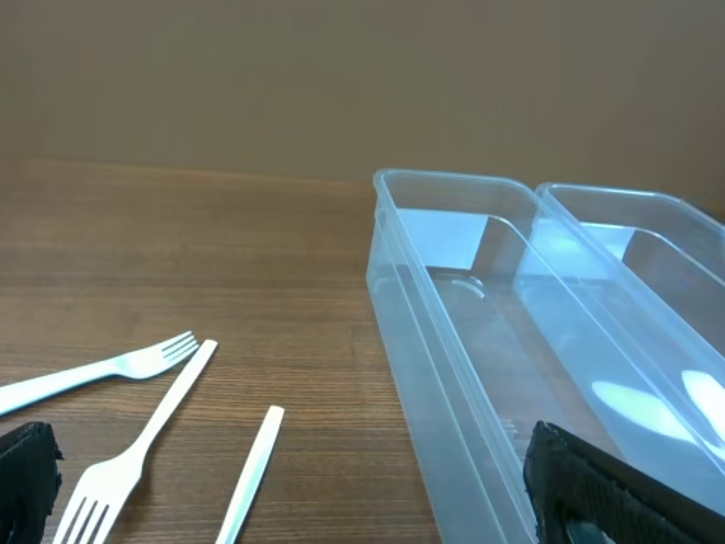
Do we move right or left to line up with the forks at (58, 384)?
left
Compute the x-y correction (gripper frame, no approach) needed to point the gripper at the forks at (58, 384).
14.7 cm left, 12.4 cm down
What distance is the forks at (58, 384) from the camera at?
30.5 cm
